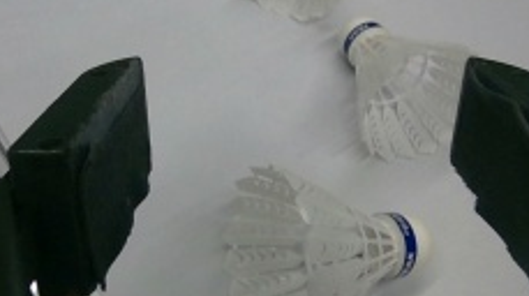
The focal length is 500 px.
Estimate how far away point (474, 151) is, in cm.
9.6
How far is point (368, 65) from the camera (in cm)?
24.6
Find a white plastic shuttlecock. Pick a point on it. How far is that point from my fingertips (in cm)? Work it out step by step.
Where the fingertips would meet: at (290, 91), depth ≈ 10.8 cm
White plastic shuttlecock: at (412, 89), depth ≈ 26.0 cm
Forward = object depth − fingertip depth = 26.0 − 10.8 = 15.2 cm
Right of the fingertips ≈ 7.0 cm
Down from the fingertips ≈ -0.8 cm
Distance = √(forward² + right² + down²) = √(15.2² + 7.0² + (-0.8)²) = 16.8 cm
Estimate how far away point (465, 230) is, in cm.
23.1
